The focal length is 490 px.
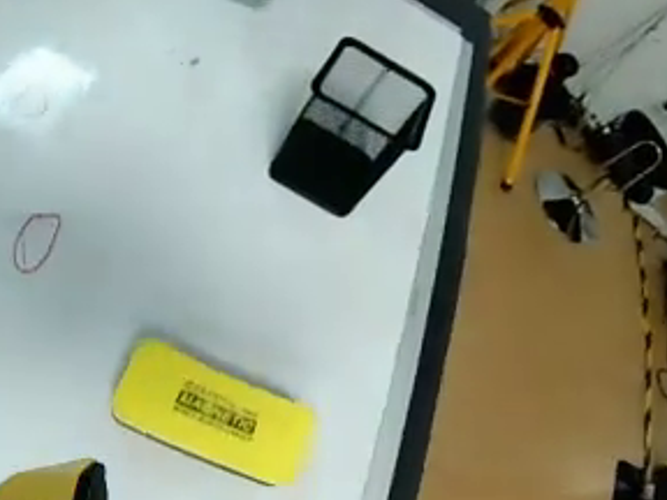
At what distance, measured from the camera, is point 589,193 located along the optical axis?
2018mm

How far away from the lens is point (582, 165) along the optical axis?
7.257 feet

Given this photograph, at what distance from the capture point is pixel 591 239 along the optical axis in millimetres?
1938

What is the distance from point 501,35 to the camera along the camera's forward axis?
1.744 meters

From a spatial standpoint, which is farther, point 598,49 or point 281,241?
point 598,49

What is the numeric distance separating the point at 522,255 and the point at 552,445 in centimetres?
68.7

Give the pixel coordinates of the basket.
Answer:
(350, 126)

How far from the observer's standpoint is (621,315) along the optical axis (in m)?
1.797

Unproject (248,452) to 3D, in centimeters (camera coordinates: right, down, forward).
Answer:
(-4.7, 10.8, 24.5)

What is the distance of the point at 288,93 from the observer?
0.417m

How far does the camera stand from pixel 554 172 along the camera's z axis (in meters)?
2.023

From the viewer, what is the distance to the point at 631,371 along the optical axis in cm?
166.7

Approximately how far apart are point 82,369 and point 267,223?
0.163m

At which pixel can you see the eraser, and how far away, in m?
(211, 410), 0.247 m

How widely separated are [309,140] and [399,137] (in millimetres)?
87

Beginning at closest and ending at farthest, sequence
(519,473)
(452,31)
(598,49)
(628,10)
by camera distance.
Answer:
(452,31) → (519,473) → (628,10) → (598,49)

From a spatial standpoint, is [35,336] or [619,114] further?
[619,114]

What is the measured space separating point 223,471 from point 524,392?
1351mm

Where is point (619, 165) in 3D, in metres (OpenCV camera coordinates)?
(0.992, -0.304, 1.481)
